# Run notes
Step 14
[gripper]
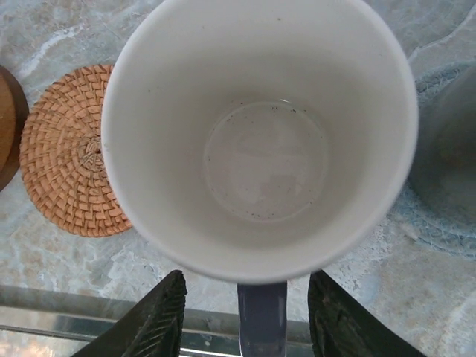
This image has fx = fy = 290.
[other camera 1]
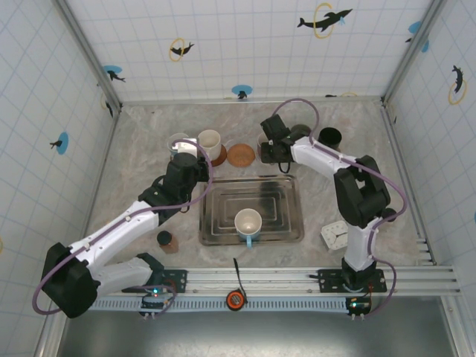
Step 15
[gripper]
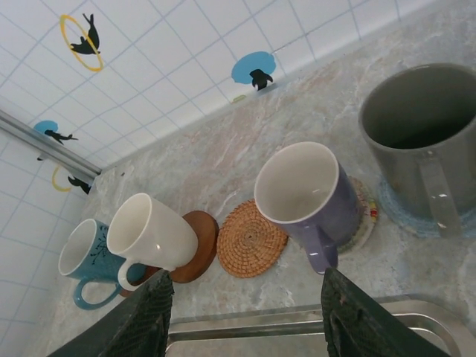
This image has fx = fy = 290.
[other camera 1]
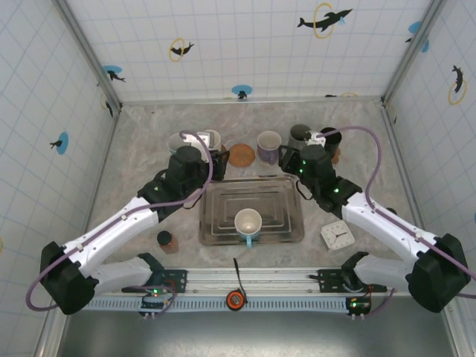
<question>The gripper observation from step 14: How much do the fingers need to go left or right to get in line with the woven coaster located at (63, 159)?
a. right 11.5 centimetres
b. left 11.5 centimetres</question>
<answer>b.</answer>
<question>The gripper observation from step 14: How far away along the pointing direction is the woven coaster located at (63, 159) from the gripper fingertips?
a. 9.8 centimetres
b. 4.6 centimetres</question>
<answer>a.</answer>
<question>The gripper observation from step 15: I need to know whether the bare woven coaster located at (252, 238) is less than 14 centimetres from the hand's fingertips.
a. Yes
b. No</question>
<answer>b.</answer>
